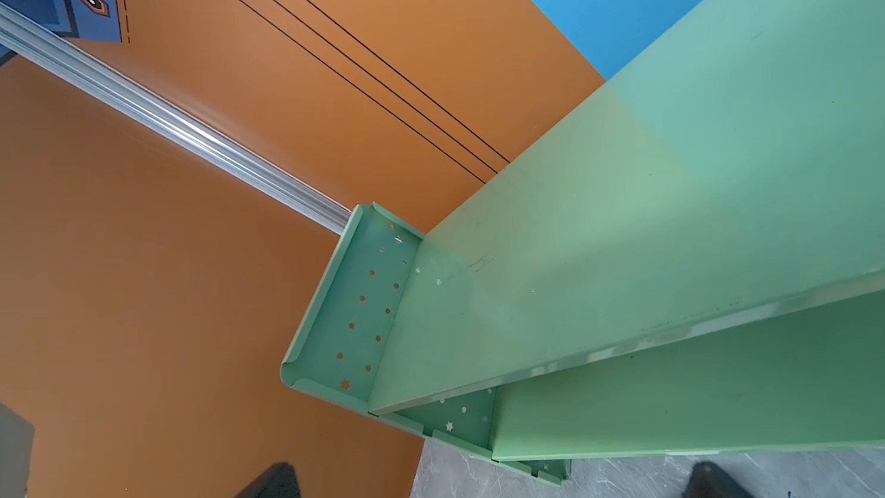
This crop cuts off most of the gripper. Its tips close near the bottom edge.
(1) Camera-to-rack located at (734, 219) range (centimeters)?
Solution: 15.7
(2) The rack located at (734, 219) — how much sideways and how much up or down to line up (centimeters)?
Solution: right 9.5, then up 3.0
